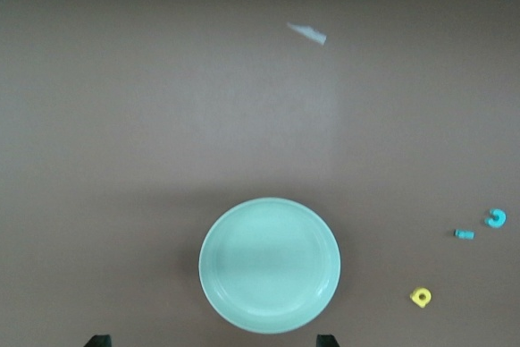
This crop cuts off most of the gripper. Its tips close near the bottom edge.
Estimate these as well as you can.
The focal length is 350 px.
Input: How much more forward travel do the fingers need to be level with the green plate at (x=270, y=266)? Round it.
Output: Around 13 inches to go.
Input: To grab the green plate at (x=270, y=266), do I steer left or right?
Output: That's right.
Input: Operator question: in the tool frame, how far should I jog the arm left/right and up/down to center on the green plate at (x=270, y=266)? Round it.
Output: Move the gripper 2 inches right and 2 inches down.
